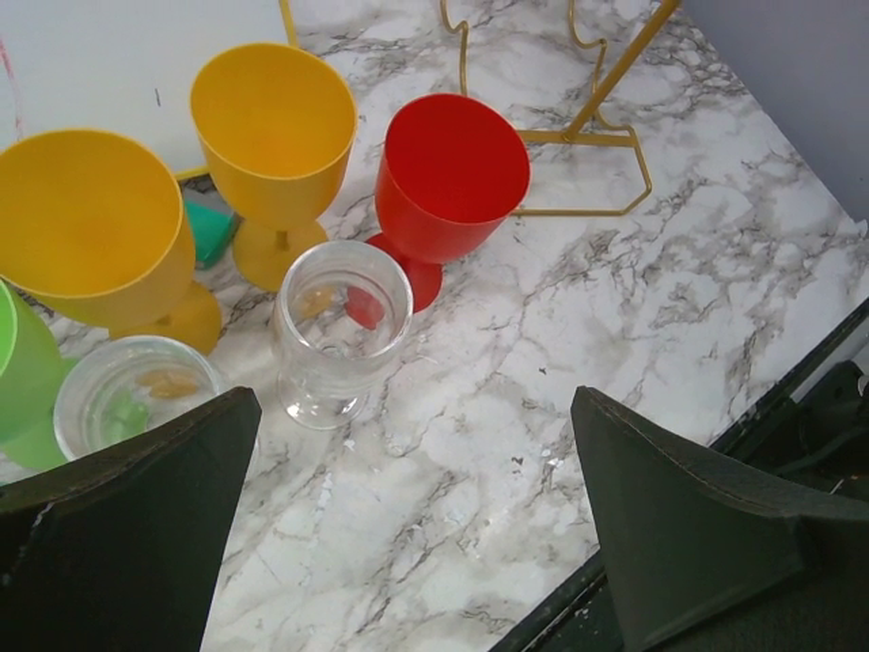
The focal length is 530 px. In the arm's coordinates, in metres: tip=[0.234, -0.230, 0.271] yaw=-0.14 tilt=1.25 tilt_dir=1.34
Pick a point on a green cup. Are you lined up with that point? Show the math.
Green cup: pixel (21, 374)
Where the gripper would land if lowered straight down: (338, 481)
Offset right in the picture ≈ -0.144 m
Offset up in the picture ≈ 0.026 m
Picture right, in the arm's axes = (cos(yaw), sin(yaw)) = (cos(-0.14), sin(-0.14)) = (0.990, -0.140)
Picture up, in the arm's axes = (-sin(yaw), cos(yaw)) = (0.140, 0.990)
Move = offset right * picture right + offset up * picture up = -0.144 * (0.990, -0.140) + 0.026 * (0.140, 0.990) = (-0.139, 0.046) m
New position = tip + move = (0.234, -0.230) + (-0.139, 0.046) = (0.095, -0.184) m
Distance to move = sqrt((-0.139)^2 + 0.046^2) = 0.146 m
Lined up (within 0.02 m)? 0.146 >= 0.02, so no
